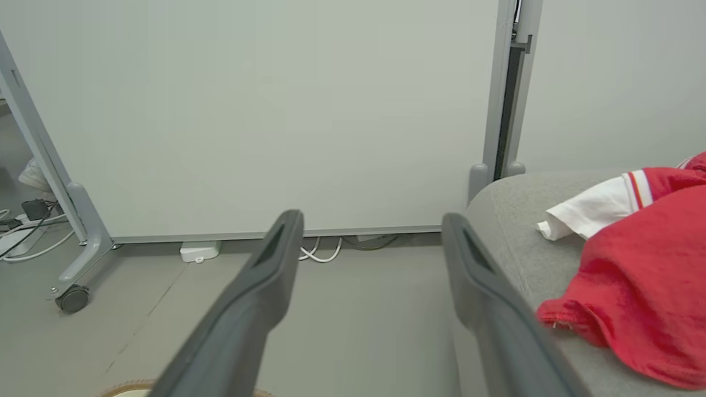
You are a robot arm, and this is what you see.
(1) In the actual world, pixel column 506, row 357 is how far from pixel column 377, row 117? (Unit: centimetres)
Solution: 70.3
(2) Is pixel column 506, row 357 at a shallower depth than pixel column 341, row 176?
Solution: Yes.
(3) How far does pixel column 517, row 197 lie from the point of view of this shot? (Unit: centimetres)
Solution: 44.2
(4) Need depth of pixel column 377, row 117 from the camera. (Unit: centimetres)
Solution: 73.8
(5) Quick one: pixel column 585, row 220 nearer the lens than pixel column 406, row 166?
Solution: Yes.
